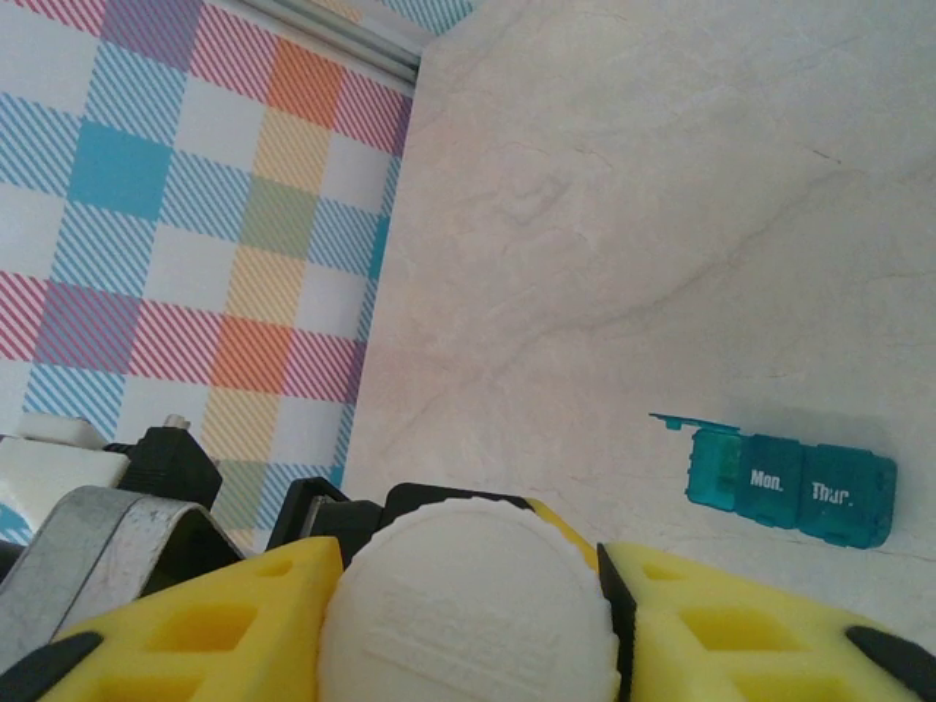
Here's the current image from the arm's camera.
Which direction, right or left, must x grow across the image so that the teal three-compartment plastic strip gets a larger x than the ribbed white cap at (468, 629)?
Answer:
right
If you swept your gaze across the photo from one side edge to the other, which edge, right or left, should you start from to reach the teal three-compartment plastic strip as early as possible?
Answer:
right
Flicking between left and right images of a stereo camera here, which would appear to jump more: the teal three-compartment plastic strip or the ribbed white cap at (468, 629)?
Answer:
the ribbed white cap
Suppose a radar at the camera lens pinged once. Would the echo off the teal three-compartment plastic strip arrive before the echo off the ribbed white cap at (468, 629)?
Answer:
no
